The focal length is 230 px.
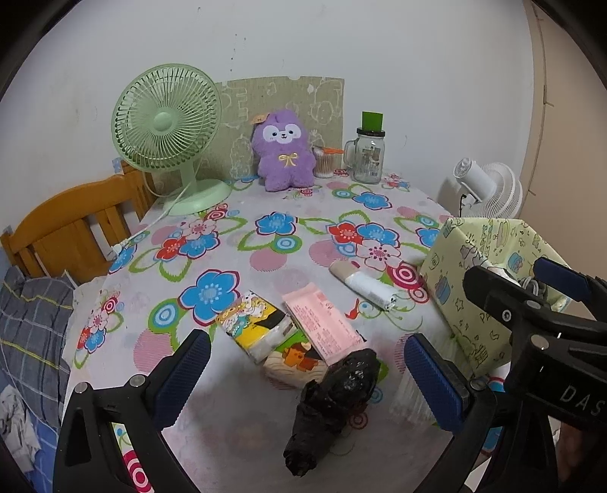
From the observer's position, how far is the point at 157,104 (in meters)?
0.265

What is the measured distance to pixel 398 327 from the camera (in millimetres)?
236

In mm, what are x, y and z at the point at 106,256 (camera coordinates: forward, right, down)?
(595, -695, -31)

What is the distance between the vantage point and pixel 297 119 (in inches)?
20.30

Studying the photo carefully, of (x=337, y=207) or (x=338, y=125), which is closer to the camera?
(x=337, y=207)

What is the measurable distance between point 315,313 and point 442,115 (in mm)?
822

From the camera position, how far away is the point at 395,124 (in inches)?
23.53

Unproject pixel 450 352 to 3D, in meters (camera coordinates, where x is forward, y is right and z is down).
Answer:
(0.204, 0.156, 0.094)

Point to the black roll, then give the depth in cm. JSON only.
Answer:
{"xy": [334, 406], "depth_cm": 14.2}

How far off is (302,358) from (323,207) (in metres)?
0.329

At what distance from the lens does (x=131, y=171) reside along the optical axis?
1.499 ft

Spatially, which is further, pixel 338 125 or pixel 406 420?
pixel 338 125

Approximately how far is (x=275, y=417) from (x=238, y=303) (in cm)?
11.8

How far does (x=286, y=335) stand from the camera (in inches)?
7.83

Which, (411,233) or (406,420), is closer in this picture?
(406,420)

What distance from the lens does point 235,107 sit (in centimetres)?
48.4

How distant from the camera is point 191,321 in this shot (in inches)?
9.58

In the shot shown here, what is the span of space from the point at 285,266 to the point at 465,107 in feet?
2.941
